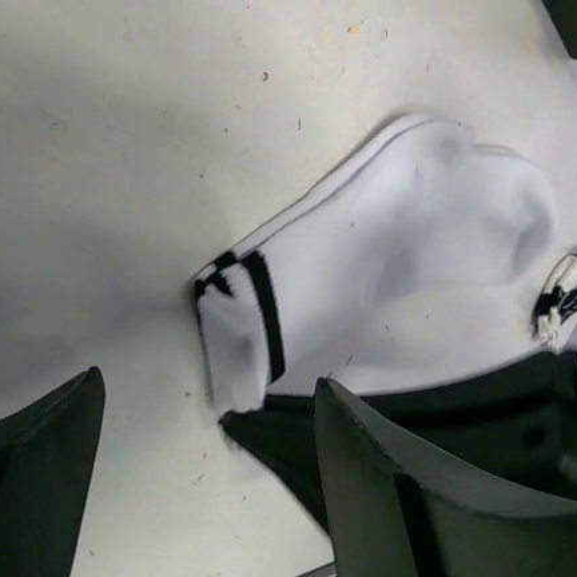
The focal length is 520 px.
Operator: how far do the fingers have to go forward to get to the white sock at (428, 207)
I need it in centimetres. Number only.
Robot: 14.5
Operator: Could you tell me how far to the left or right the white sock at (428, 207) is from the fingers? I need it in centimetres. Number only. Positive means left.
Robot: -11.0
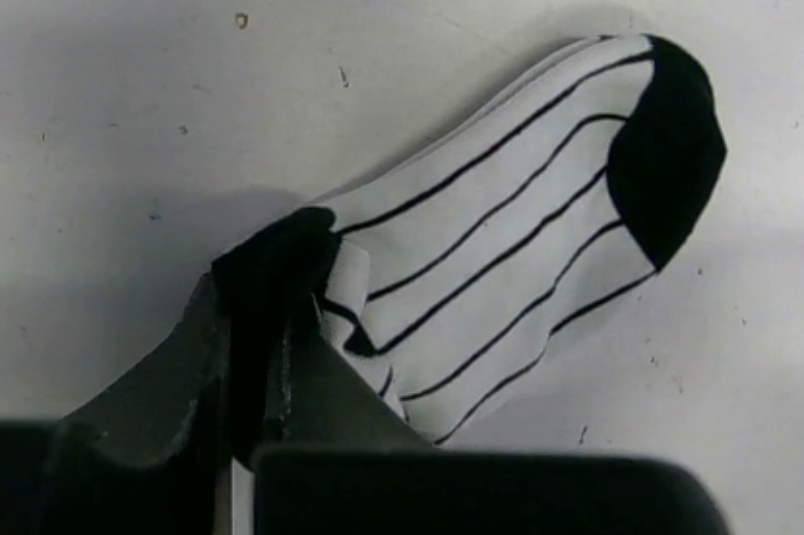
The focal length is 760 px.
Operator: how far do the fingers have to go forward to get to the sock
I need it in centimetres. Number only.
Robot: 2.7
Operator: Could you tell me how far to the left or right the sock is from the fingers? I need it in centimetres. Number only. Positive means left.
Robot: -5.2
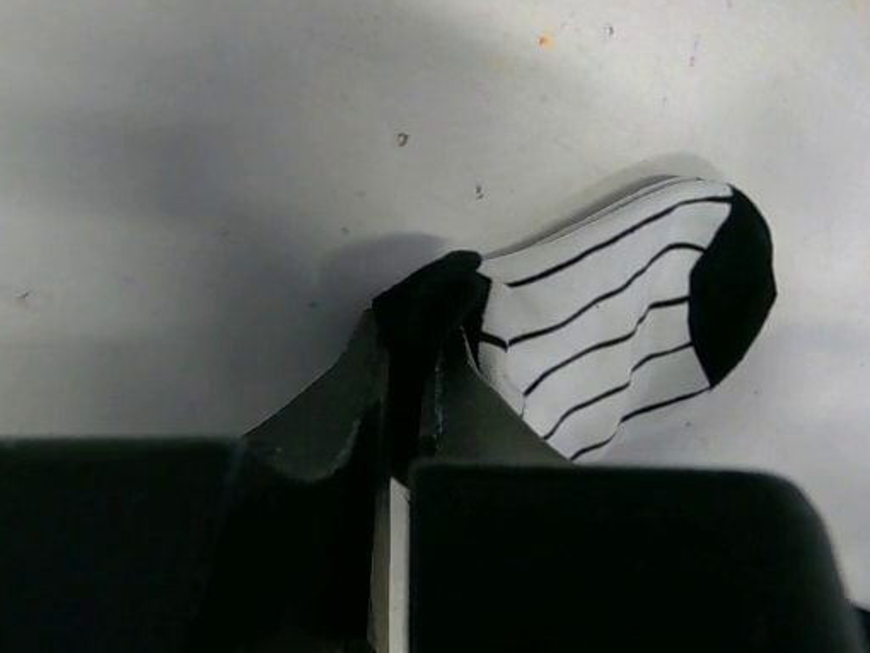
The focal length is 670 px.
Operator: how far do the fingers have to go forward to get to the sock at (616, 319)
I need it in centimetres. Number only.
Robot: 3.0
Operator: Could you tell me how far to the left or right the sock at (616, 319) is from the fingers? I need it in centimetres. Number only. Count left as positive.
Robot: -5.6
